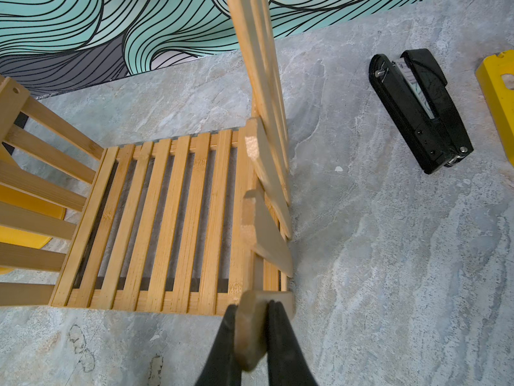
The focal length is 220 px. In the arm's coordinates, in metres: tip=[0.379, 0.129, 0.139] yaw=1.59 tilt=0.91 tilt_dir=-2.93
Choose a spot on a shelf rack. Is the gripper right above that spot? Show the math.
Shelf rack: pixel (171, 217)
Spot straight below the gripper: (252, 314)
Error right in the image ≈ -0.129 m
Error up in the image ≈ 0.086 m
Image right, in the arm's axes = (cos(yaw), sin(yaw)) = (cos(1.59), sin(1.59)) = (-0.019, 1.000)
Image up, in the arm's axes = (-sin(yaw), cos(yaw)) = (-1.000, -0.019)
Move = error right * image right + error up * image up = -0.129 * (-0.019, 1.000) + 0.086 * (-1.000, -0.019) = (-0.084, -0.131) m
Target = tip + move = (0.379, 0.129) + (-0.084, -0.131) = (0.295, -0.002) m
Distance to move = sqrt((-0.084)^2 + (-0.131)^2) = 0.156 m
Lined up (within 0.02 m)? 0.156 >= 0.02, so no
